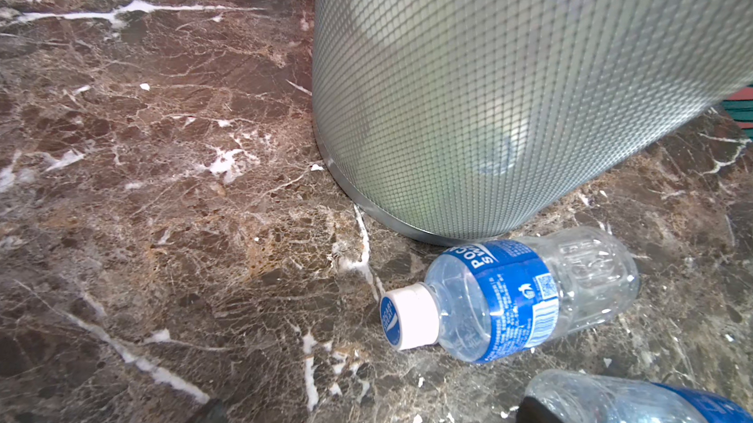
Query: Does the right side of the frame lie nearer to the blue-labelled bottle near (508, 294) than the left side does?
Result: Yes
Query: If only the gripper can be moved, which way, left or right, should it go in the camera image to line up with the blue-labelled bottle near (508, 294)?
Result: Right
